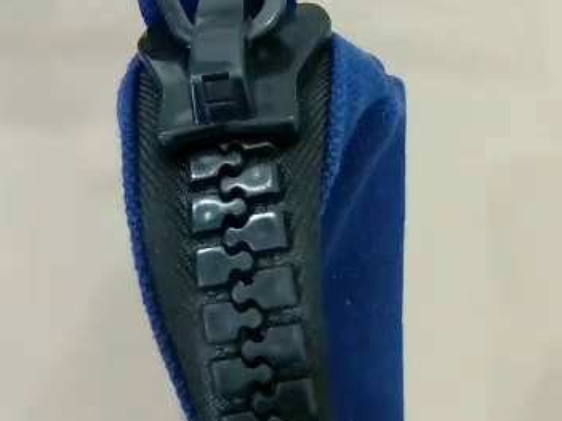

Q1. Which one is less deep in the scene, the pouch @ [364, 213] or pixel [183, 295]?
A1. Pixel [183, 295].

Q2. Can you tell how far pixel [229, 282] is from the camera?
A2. ~7.9 centimetres.

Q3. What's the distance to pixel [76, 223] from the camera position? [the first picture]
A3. ~38.0 centimetres.

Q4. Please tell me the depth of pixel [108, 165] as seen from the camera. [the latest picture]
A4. ~37.9 centimetres.

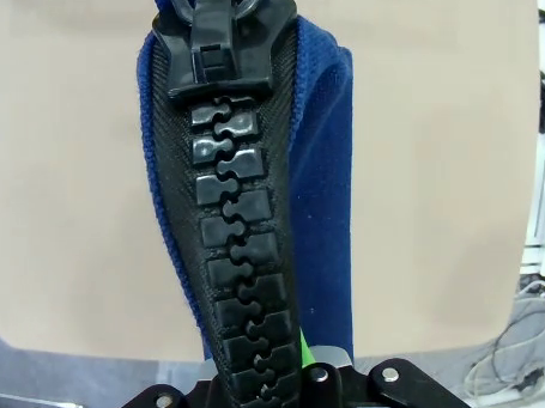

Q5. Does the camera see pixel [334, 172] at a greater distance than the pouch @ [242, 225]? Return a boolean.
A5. True

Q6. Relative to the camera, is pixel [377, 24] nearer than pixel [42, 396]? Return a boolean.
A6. True

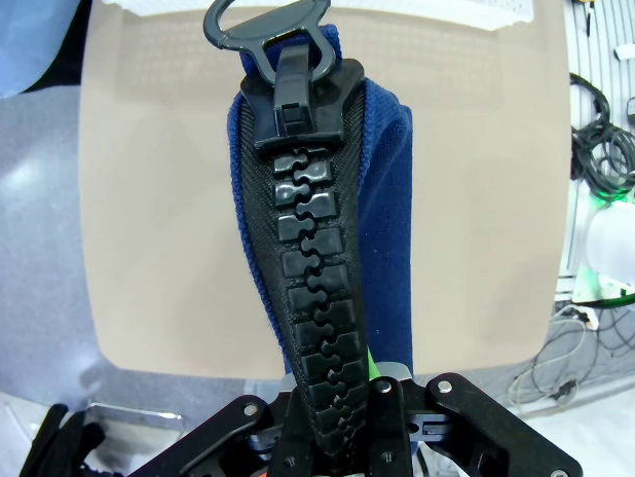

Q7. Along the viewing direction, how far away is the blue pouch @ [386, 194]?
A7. ~12.6 centimetres.

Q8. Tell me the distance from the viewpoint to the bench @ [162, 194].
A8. ~37.5 centimetres.

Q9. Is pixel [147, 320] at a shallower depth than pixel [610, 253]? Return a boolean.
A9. True

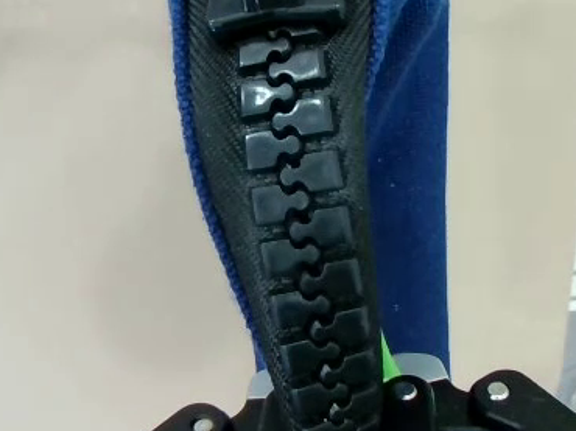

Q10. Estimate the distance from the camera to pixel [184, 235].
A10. ~35.7 centimetres.

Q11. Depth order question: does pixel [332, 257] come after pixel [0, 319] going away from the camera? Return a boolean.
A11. False

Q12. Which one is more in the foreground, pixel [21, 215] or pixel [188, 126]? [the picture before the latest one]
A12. Pixel [188, 126].

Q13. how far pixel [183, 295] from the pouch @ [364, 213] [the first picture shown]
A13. ~5.8 centimetres.

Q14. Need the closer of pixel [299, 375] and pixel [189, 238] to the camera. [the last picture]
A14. Pixel [299, 375].

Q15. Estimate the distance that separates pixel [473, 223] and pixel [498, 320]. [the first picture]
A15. ~7.8 centimetres.

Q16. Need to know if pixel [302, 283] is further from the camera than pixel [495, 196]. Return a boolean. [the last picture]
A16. False

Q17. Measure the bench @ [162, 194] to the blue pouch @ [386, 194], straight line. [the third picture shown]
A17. ~31.5 centimetres.

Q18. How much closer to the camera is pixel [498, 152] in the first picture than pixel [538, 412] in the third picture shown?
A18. 107.2 centimetres.

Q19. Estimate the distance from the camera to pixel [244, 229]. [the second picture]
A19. ~7.9 centimetres.

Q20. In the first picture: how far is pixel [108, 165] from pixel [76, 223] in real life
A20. ~4.5 centimetres.

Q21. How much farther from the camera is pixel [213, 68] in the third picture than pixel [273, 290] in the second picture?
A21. 27.1 centimetres.

